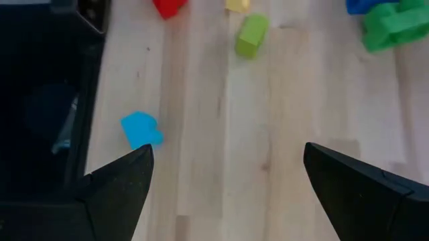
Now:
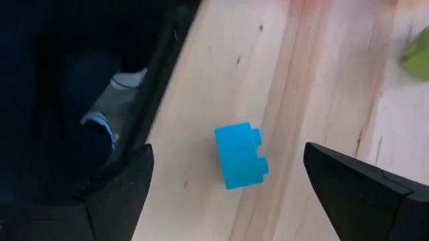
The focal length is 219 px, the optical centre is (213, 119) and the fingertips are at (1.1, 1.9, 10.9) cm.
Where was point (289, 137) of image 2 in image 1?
[177, 115]
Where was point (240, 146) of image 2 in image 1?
[139, 127]
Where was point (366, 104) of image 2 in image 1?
[220, 82]
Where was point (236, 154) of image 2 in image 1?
[137, 132]
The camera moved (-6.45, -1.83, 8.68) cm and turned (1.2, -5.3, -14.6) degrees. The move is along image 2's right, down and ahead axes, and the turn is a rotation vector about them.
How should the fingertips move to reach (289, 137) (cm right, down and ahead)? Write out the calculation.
In image 1: (177, 115)
Lens distortion: small
Corrected for the turn = (177, 115) rotated by (-1.2, 5.3, 14.6) degrees = (199, 113)
Parallax in x = 199 - 289 = -90 px
Pixels from centre = 199 - 213 = -14 px
Depth = (focal length · move right - pixels from centre · move ahead) / parallax = (219 · (-6.45) - (-14) · 8.68) / (-90) = (-1412.55 - (-121.52)) / (-90) = -1291.03 / (-90) = 14.3 cm
Right of the camera = (x - centre x) · depth / focal length = (289 - 213) · 14.3 / 219 = 5.0 cm
Down from the camera = (y - centre y) · depth / focal length = (137 - 119) · 14.3 / 219 = 1.2 cm
From the fingertips = (right, down, depth) - fingertips = (5.0, 1.2, 14.3) - (1.1, 1.9, 10.9) = (3.9, -0.7, 3.4) cm
Between the fingers? no
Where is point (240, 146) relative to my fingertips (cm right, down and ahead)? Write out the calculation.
In image 1: (139, 127)
Lens distortion: small
Corrected for the turn = (139, 127) rotated by (-1.2, 5.3, 14.6) degrees = (161, 115)
Parallax in x = 161 - 240 = -79 px
Pixels from centre = 161 - 213 = -52 px
Depth = (focal length · move right - pixels from centre · move ahead) / parallax = (219 · (-6.45) - (-52) · 8.68) / (-79) = (-1412.55 - (-451.36)) / (-79) = -961.19 / (-79) = 12.2 cm
Right of the camera = (x - centre x) · depth / focal length = (240 - 213) · 12.2 / 219 = 1.5 cm
Down from the camera = (y - centre y) · depth / focal length = (146 - 119) · 12.2 / 219 = 1.5 cm
From the fingertips = (right, down, depth) - fingertips = (1.5, 1.5, 12.2) - (1.1, 1.9, 10.9) = (0.4, -0.4, 1.3) cm
Between the fingers? maybe
